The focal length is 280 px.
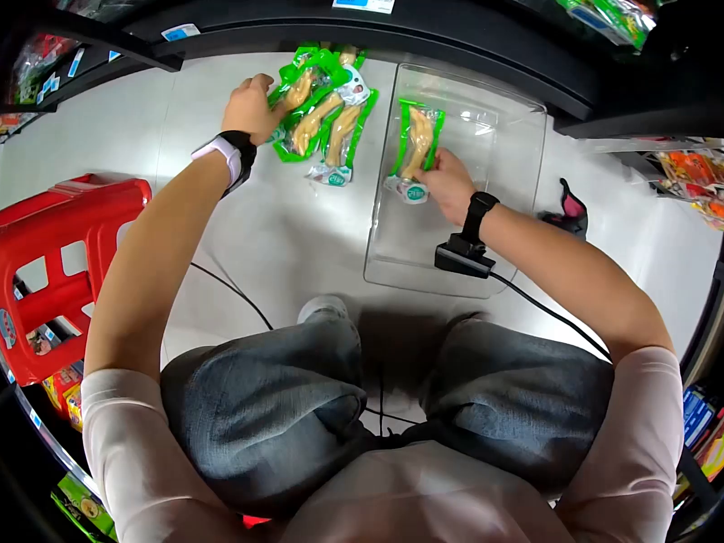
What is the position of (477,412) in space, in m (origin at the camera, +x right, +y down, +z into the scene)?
(0.102, 0.130, 0.213)

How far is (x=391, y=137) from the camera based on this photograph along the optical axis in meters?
0.419

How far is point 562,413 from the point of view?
156 mm

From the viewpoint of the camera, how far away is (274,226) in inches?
18.63

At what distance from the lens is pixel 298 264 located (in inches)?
19.38

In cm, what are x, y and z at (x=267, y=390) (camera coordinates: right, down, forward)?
(-7.1, 9.0, 18.7)

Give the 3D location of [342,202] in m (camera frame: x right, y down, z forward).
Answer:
(-0.033, -0.116, 0.458)

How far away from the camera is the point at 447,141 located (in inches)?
16.47

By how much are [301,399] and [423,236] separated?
34.5cm

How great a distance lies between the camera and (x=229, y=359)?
0.185 meters

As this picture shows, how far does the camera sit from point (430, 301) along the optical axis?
1.591 ft

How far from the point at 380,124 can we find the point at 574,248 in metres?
0.374

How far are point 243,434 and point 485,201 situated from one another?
31.1 cm

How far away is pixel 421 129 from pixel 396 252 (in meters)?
0.205

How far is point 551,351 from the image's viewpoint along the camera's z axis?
0.238m

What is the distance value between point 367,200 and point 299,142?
0.487ft

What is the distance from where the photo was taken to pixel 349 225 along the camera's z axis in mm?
469
